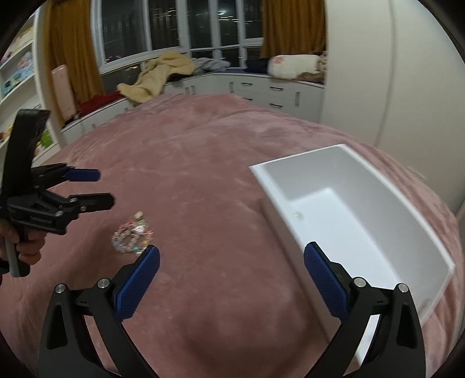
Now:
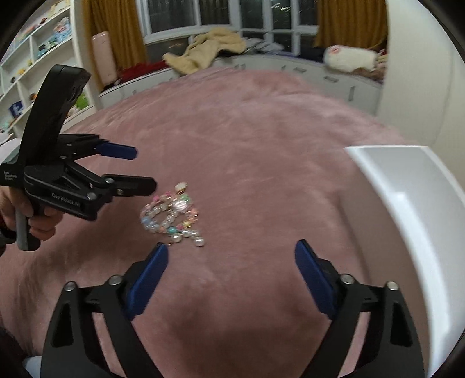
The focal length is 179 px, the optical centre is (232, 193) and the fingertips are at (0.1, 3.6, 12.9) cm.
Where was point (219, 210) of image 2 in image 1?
[167, 228]
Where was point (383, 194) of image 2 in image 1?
[275, 202]
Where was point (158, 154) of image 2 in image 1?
[118, 191]
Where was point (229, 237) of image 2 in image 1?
[175, 247]
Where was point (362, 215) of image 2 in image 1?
[273, 217]
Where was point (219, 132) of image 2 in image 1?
[164, 164]
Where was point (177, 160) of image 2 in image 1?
[134, 194]
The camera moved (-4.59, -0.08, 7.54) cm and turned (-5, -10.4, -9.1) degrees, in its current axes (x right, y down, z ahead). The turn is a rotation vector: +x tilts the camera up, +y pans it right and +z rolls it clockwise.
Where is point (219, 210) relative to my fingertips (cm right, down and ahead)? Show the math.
Same point in image 1: (167, 228)
Lens distortion: too large to triangulate
Depth by eye ≈ 22.8 cm
Right of the camera = (x − centre x) × depth / focal length = (219 − 232) × 22.8 / 179 = -1.7 cm
Down from the camera = (y − centre y) × depth / focal length = (210 − 193) × 22.8 / 179 = 2.2 cm
From the fingertips = (right, down, depth) − fingertips = (-1.7, 2.2, 22.8) − (0.1, 3.6, 12.9) = (-1.8, -1.4, 9.9) cm
Between the fingers? no
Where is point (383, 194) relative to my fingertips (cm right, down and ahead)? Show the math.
Same point in image 1: (275, 202)
Lens distortion: too large to triangulate
Depth by eye ≈ 11.0 cm
Right of the camera ≈ 12.7 cm
Down from the camera ≈ 0.1 cm
From the fingertips = (right, down, depth) − fingertips = (12.7, 0.1, 11.0) − (0.1, 3.6, 12.9) = (12.6, -3.5, -1.9) cm
Between the fingers? no
